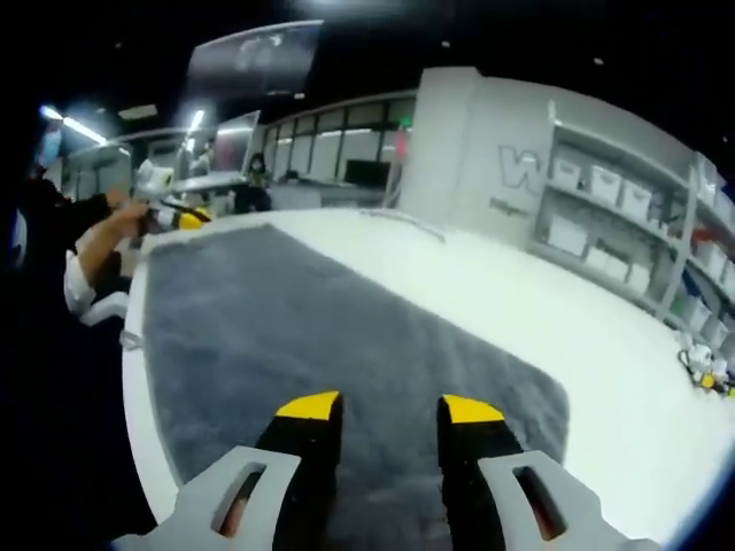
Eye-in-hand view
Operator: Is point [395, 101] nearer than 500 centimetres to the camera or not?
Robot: yep
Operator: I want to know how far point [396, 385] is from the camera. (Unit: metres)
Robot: 0.20 metres
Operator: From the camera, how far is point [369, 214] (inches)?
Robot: 40 inches
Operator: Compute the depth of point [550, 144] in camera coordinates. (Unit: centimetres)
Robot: 139 centimetres
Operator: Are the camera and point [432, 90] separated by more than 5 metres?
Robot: nope
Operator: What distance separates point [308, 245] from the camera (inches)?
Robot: 20 inches
